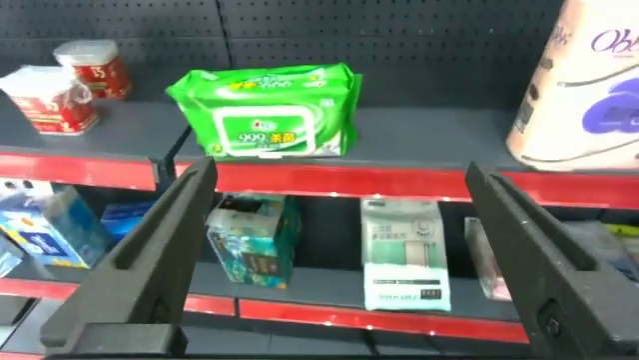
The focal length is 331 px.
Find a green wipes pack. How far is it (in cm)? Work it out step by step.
Location: (266, 113)
Opposite edges: (186, 117), (356, 109)
Span in the image = √((356 - 186)² + (117 - 109)²) = 170 px
Actual span ≈ 19.6 cm
Depth = focal length · actual span / span in the image = 331 · 19.6 / 170 = 38.2 cm
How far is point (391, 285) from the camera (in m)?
0.663
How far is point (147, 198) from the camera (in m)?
0.786
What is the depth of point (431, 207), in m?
0.743
